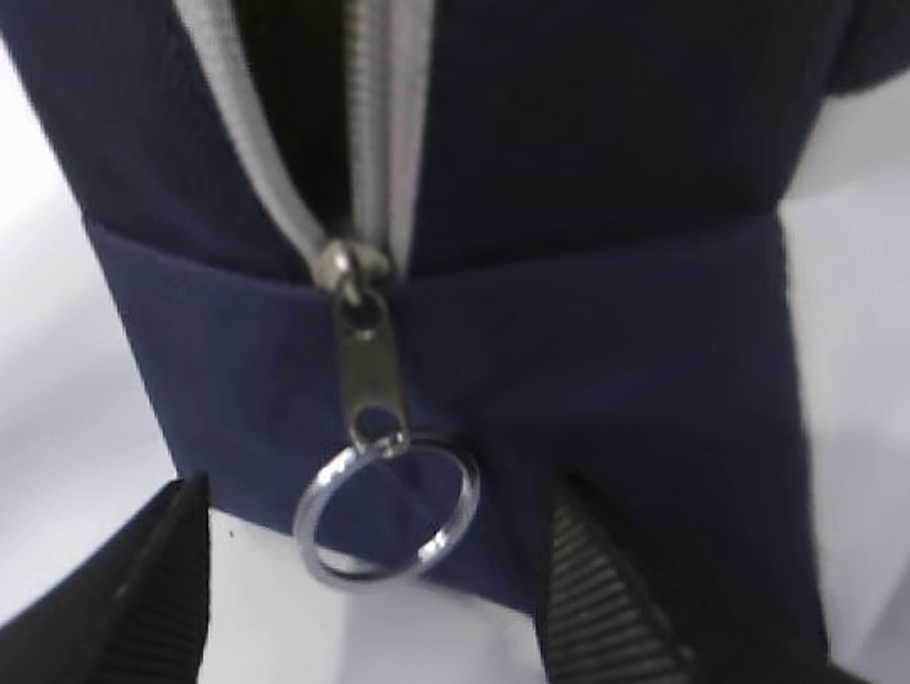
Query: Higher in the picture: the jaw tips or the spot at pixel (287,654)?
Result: the jaw tips
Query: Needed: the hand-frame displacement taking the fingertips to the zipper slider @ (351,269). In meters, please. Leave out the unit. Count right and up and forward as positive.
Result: (-0.002, 0.042, -0.004)
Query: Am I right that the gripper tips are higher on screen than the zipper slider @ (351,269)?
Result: no
